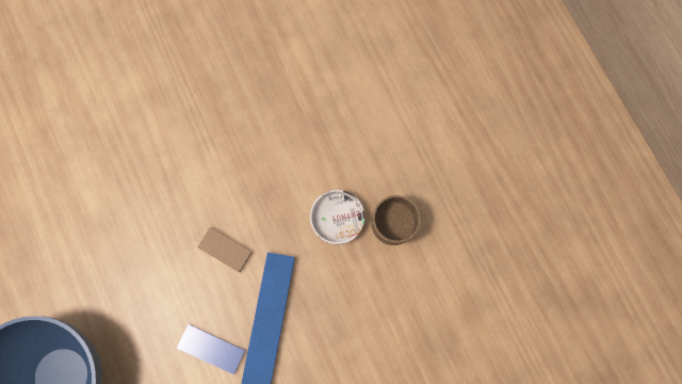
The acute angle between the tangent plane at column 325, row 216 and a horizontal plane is 0°.
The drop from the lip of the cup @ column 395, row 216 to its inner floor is 3.3 cm.
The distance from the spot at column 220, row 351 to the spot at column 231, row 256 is 11.0 cm.
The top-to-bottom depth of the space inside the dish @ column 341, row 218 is 1.4 cm.
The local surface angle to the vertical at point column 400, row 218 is 90°.
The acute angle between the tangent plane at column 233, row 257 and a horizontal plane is 0°.
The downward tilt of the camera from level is 79°.
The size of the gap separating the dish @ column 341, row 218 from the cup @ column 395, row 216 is 0.9 cm.
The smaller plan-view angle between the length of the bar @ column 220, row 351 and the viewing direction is 68°.
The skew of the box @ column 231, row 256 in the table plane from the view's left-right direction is 30°.
